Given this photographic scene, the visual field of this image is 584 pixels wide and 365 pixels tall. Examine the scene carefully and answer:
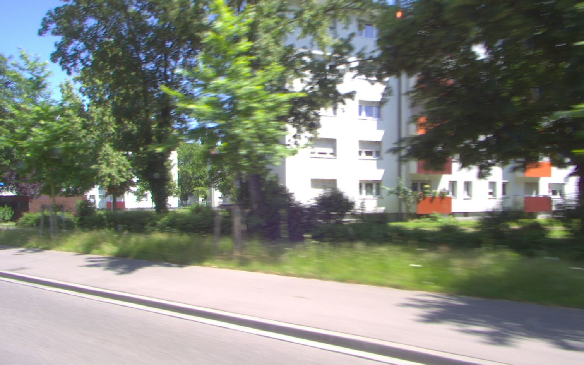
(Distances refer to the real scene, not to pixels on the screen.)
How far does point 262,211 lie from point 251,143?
5.22 m

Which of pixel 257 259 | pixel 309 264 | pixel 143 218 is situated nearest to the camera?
pixel 309 264

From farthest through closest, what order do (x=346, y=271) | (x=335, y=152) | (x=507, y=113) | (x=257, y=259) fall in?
(x=335, y=152) > (x=507, y=113) > (x=257, y=259) > (x=346, y=271)

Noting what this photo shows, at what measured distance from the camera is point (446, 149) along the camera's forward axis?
12.1m

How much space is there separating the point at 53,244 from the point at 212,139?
7.36 metres

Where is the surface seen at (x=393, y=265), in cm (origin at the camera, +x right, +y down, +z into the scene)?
(184, 146, 682)

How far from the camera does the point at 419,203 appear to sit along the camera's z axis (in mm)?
25961

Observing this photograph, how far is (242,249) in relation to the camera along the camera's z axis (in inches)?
390

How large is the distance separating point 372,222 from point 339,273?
16.7ft

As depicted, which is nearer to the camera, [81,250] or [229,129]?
[229,129]

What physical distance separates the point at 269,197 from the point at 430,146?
6851 millimetres

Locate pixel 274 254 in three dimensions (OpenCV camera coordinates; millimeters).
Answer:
(-390, 1580, 8523)

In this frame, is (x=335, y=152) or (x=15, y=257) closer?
(x=15, y=257)

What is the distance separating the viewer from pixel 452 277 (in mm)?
6193

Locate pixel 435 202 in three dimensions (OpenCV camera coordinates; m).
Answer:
(10.02, 1.35, 26.40)

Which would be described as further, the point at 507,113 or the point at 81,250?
the point at 81,250

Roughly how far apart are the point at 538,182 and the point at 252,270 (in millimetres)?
31519

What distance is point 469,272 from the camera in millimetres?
6189

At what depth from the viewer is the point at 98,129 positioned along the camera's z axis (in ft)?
77.0

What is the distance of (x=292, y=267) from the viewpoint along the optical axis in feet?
25.5

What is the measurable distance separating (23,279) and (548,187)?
121 feet

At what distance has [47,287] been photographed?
7144 millimetres

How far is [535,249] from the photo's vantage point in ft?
29.2
